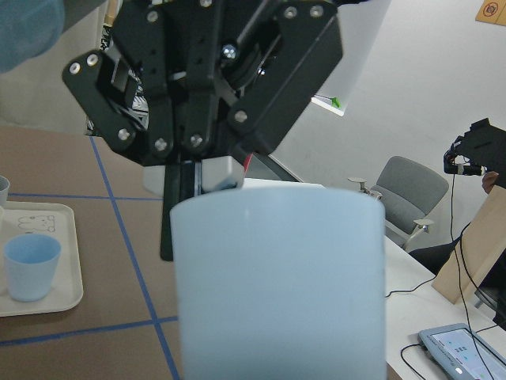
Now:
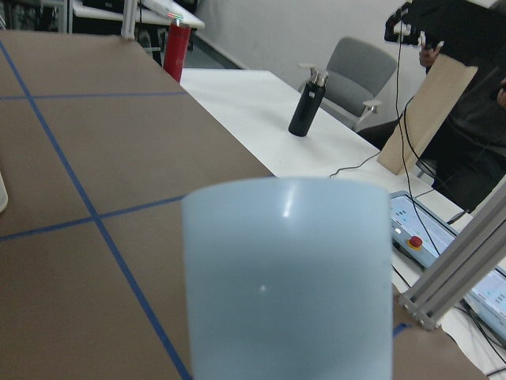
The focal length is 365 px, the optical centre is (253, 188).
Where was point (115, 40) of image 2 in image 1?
hidden
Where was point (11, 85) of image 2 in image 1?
[99, 187]
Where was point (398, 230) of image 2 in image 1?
[458, 370]
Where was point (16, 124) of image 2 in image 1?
[98, 223]
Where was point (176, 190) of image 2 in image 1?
hidden
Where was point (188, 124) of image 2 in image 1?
hidden
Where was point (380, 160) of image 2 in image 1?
[435, 285]
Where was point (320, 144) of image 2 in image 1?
hidden
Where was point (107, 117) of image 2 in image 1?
hidden
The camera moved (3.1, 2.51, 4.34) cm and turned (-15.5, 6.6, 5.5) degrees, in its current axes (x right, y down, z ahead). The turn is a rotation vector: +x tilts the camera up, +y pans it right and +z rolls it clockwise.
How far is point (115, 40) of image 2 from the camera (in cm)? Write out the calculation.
Match in image 1: hidden, so can't triangulate
Estimated depth ≈ 119.5 cm
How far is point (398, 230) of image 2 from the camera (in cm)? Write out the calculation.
Match in image 1: (458, 370)
Lens distortion: small
Without the rotation = (458, 370) rotated by (15.5, -6.6, -5.5) degrees = (402, 237)
Parallax in y = 237 − 230 = 7 px, too small to triangulate
Estimated depth ≈ 94.0 cm
